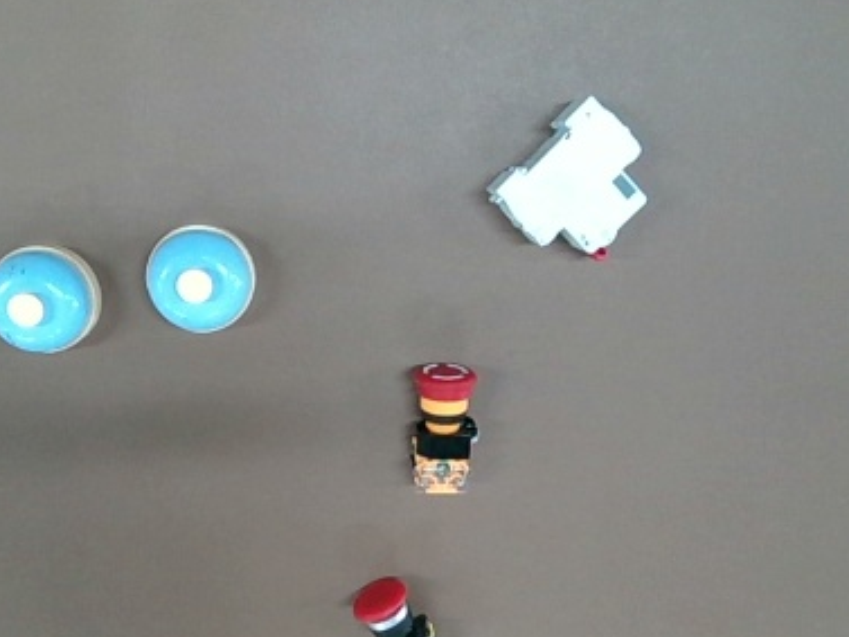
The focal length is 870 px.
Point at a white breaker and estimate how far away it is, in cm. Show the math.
Pixel: (570, 176)
Edges: (529, 239), (630, 134)
Span in pixels = √((630 - 529)² + (239 - 134)²) = 146 px
True span ≈ 8.0 cm
Distance = focal length × true span / span in pixels = 870 × 8.0 / 146 = 47.7 cm
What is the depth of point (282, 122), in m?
0.505
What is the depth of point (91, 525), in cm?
56.8
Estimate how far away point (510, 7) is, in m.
0.492
